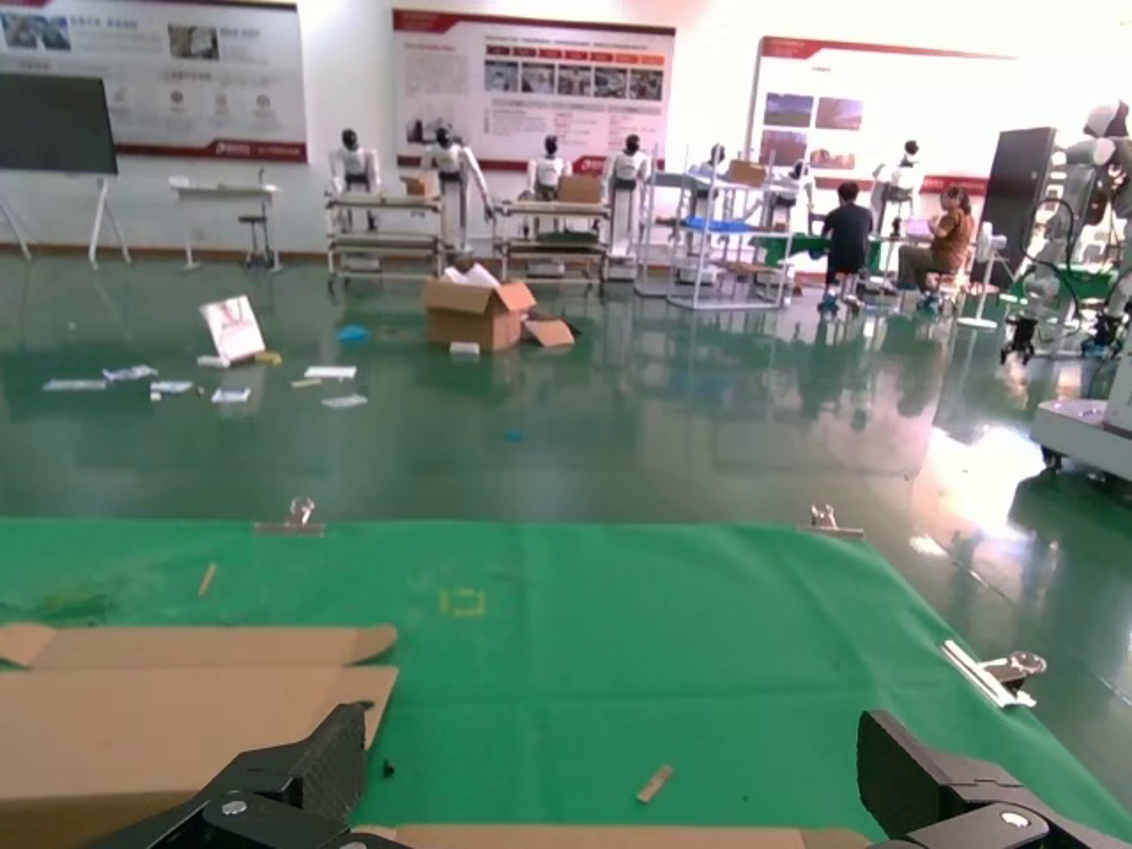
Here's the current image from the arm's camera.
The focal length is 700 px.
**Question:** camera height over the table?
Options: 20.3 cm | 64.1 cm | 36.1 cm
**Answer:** 36.1 cm

